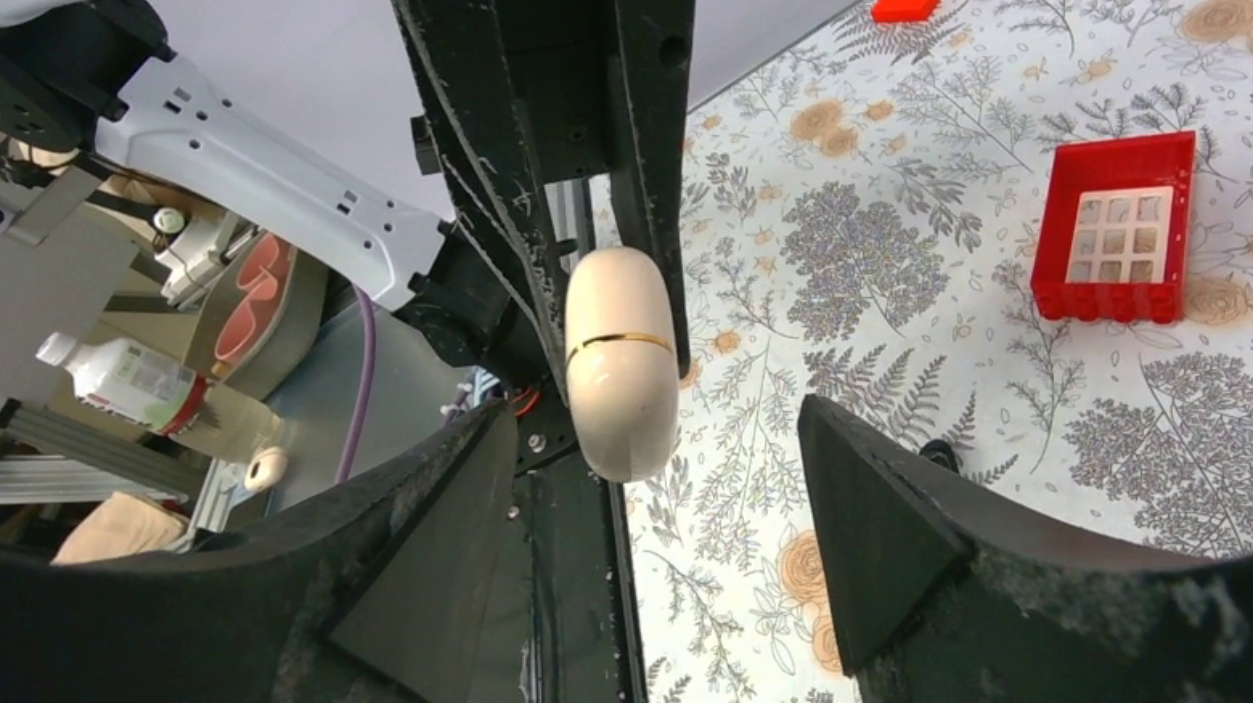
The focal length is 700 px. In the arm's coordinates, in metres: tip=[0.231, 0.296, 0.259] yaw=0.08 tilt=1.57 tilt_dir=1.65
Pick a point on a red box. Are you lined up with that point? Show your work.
Red box: pixel (1147, 161)
Spot straight below the gripper: (656, 410)
Error right in the image ~ 0.169 m
Error up in the image ~ 0.224 m
Image right, in the arm's axes = (cos(yaw), sin(yaw)) = (cos(0.08), sin(0.08)) = (0.997, 0.080)
Image up, in the arm's axes = (-sin(yaw), cos(yaw)) = (-0.080, 0.997)
Move = error right * image right + error up * image up = 0.169 * (0.997, 0.080) + 0.224 * (-0.080, 0.997) = (0.151, 0.237) m
New position = tip + move = (0.231, 0.296) + (0.151, 0.237) = (0.382, 0.533) m
Length of the move = sqrt(0.151**2 + 0.237**2) = 0.281 m
Lined up (within 0.02 m)? 0.281 >= 0.02, so no
